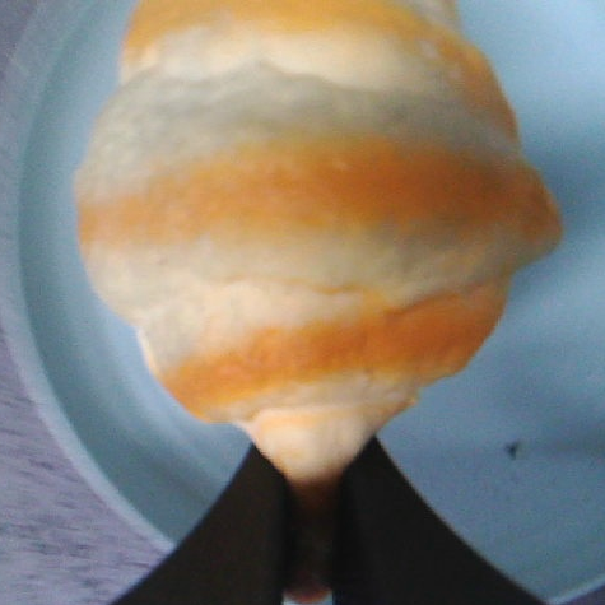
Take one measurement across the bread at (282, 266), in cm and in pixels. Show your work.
Actual size ≈ 7.8 cm
Edges: (144, 354), (513, 120)
Apparent size = √((513 - 144)² + (354 - 120)²) = 437 px
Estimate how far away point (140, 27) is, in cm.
10.5
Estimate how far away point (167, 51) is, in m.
0.102
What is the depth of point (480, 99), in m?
0.107
